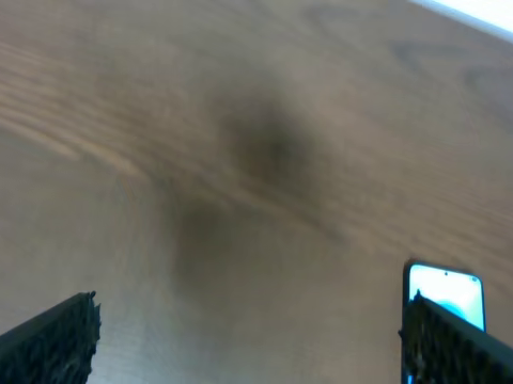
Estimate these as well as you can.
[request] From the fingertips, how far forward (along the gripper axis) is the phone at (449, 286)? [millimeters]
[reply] 168mm
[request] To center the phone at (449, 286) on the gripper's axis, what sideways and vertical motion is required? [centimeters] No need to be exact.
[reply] Right by 17cm; down by 14cm
